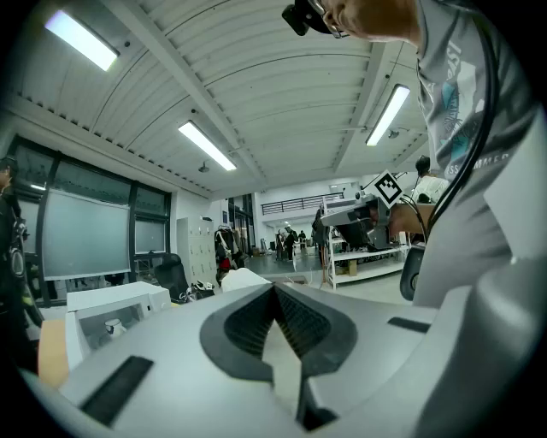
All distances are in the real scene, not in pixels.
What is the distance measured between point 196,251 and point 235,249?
175.8 centimetres

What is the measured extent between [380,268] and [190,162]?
500.6 centimetres

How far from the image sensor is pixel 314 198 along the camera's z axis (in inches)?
196.11

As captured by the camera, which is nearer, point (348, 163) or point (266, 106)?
point (266, 106)

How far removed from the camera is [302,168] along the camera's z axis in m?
3.29

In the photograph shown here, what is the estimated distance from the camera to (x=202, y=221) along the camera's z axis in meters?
3.00

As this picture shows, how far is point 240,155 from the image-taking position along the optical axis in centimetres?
218.5

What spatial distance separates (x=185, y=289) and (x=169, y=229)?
2.03m

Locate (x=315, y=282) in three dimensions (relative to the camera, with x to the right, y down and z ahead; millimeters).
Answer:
(1036, 1580, 2922)

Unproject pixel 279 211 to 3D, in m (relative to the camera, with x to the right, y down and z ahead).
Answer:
(0.207, -0.300, 5.218)

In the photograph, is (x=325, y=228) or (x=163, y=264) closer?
(x=163, y=264)

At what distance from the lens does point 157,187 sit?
8.056ft

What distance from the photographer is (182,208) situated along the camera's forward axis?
290.2cm

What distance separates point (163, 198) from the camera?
270.7 centimetres

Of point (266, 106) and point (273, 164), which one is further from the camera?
point (273, 164)

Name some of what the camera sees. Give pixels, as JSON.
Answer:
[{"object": "microwave", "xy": [111, 300]}, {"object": "cup", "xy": [111, 326]}]

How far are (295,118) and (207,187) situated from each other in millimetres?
3160

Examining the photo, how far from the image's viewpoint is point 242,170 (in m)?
3.04
